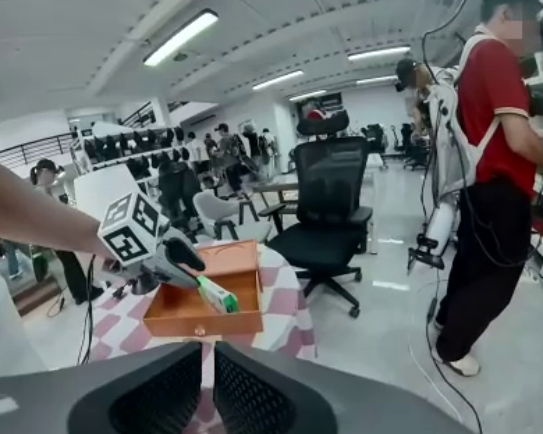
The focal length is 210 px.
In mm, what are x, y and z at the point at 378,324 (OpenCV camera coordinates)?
(666, 611, 1162)

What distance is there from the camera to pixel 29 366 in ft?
2.220

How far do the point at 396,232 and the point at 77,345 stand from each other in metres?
3.154

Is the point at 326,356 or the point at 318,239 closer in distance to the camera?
the point at 326,356

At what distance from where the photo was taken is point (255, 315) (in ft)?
1.134

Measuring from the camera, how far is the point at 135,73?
2754mm

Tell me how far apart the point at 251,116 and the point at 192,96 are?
5.569 feet

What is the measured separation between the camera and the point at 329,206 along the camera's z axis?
1.490 metres

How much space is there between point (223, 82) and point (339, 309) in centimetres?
531.4

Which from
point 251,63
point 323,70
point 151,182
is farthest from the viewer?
point 323,70

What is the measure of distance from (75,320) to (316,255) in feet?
7.056

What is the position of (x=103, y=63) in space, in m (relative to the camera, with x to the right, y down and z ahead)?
(-2.197, -2.364, 2.096)

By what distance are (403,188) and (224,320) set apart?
414.9cm

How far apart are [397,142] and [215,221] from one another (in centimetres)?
628.0

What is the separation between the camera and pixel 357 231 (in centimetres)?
137.5

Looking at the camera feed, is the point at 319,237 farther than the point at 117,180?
Yes

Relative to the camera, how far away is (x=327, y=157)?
57.35 inches

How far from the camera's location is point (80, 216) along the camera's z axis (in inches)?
9.59

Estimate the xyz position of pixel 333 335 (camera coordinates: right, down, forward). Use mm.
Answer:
(387, 665, 1127)

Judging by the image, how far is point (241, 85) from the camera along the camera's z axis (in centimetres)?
521.9

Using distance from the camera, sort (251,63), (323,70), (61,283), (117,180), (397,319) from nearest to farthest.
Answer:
(117,180) < (397,319) < (61,283) < (251,63) < (323,70)

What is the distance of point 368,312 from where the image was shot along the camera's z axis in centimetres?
126.6
